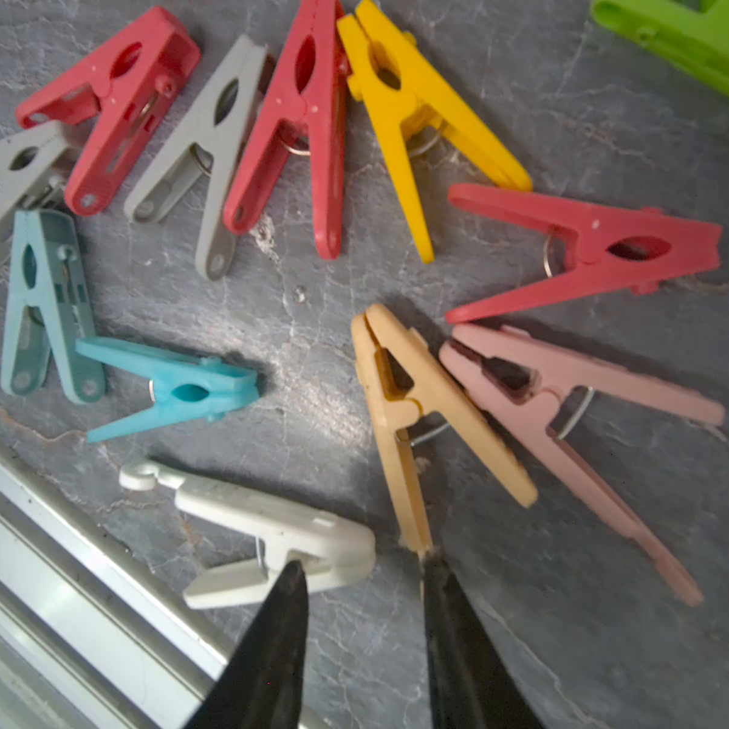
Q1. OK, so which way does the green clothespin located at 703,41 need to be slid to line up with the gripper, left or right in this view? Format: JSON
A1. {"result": "left"}

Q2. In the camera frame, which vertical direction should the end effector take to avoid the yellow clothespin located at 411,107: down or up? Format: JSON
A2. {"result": "down"}

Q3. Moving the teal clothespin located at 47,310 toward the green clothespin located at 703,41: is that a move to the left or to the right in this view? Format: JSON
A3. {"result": "right"}

